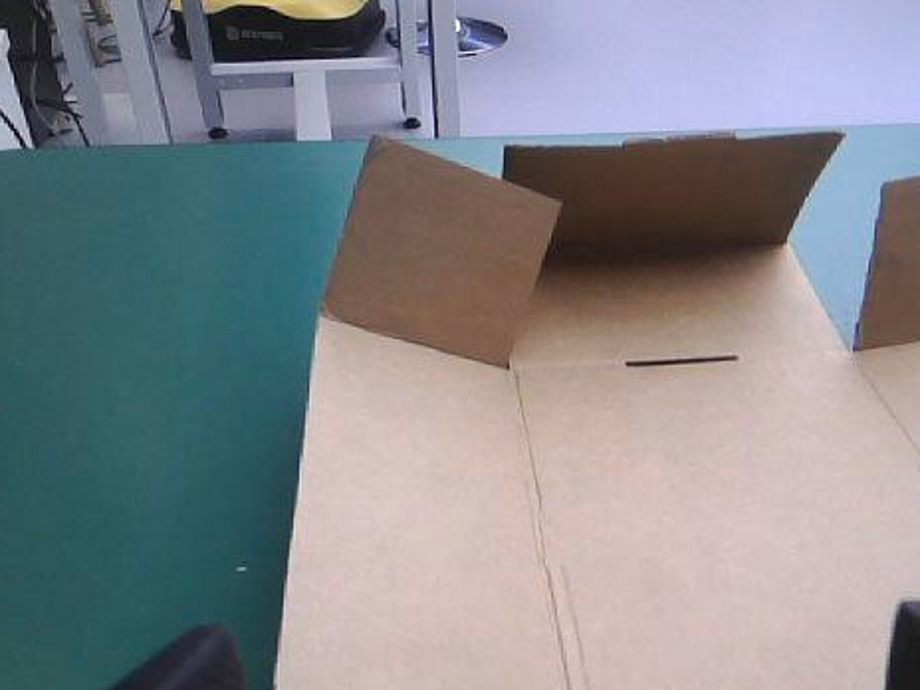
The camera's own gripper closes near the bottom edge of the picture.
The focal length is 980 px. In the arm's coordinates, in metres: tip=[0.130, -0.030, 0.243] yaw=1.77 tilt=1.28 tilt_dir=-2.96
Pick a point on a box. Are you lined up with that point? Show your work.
Box: at (683, 457)
Where the gripper would land if lowered vertically: below the picture
Error right in the picture ≈ 0.068 m
Error up in the picture ≈ 0.273 m
Picture right, in the arm's axes = (cos(yaw), sin(yaw)) = (cos(1.77), sin(1.77)) = (-0.198, 0.980)
Picture up, in the arm's axes = (-sin(yaw), cos(yaw)) = (-0.980, -0.198)
Move = error right * picture right + error up * picture up = 0.068 * (-0.198, 0.980) + 0.273 * (-0.980, -0.198) = (-0.281, 0.013) m
Target = tip + move = (0.130, -0.030) + (-0.281, 0.013) = (-0.151, -0.017) m
Length of the move = sqrt((-0.281)^2 + 0.013^2) = 0.281 m
Lined up (within 0.02 m)? 0.281 >= 0.02, so no
